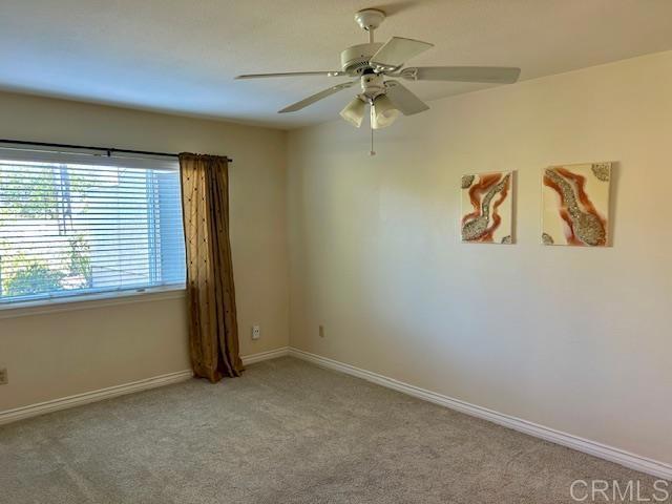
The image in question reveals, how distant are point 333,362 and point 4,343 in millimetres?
2624

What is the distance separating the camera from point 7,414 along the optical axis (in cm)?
336

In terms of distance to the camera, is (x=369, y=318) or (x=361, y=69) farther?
(x=369, y=318)

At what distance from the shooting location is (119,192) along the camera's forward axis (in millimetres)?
3830

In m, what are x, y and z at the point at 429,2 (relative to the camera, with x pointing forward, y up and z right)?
(1.90, 1.00, 0.38)

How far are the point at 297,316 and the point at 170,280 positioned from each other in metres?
1.35

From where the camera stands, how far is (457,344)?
3531 millimetres

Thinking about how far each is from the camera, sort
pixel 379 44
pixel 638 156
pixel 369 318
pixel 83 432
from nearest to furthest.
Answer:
pixel 379 44 → pixel 638 156 → pixel 83 432 → pixel 369 318

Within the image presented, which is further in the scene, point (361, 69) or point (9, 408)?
point (9, 408)

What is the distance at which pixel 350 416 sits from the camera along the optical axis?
342 centimetres

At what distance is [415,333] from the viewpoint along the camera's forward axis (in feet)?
12.5

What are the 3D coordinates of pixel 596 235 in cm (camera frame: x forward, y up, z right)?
(277, 9, 152)

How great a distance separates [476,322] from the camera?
3408mm

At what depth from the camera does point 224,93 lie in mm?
3297

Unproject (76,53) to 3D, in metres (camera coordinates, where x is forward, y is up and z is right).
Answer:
(2.45, 1.03, -1.34)

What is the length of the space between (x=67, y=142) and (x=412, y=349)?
121 inches

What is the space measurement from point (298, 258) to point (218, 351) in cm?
120

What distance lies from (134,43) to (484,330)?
9.11 feet

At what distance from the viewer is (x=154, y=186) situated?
4039 millimetres

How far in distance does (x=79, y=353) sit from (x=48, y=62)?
7.05 ft

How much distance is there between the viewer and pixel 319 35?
7.32 feet

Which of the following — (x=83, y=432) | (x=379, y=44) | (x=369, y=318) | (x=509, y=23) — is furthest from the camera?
(x=369, y=318)

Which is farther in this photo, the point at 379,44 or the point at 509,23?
the point at 509,23
